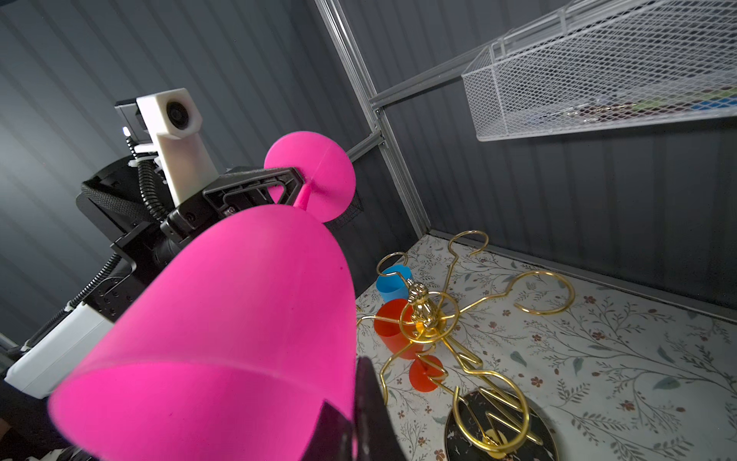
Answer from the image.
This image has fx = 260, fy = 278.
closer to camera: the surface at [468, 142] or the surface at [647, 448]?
the surface at [647, 448]
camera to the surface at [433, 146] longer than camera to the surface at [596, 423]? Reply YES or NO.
YES
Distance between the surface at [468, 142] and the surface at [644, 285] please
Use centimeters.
42.6 centimetres
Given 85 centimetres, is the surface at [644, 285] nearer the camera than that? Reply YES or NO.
YES
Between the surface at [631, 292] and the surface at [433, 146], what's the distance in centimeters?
50.2 centimetres
